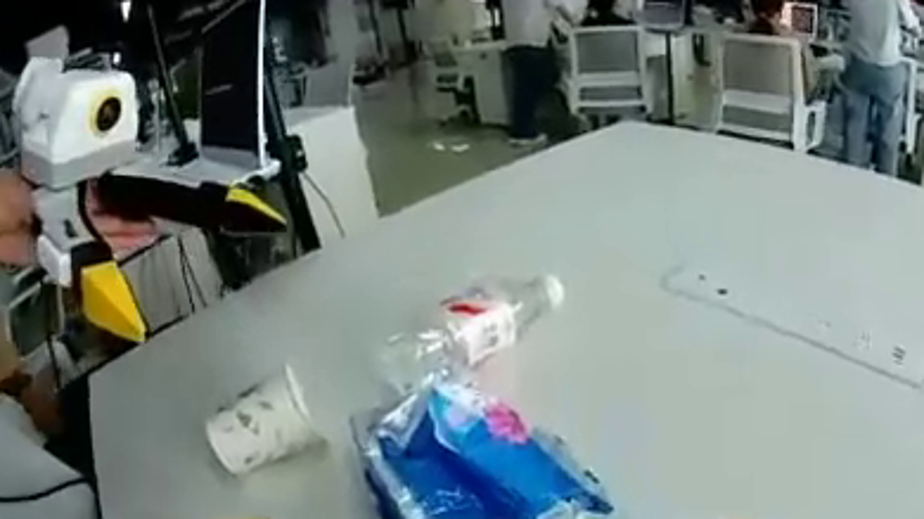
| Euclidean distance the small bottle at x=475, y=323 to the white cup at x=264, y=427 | 18.6 cm. |
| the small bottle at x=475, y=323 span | 17.9 cm. |
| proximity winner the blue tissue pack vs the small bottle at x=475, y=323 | The blue tissue pack. |
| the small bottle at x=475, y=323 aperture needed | 5.5 cm. |
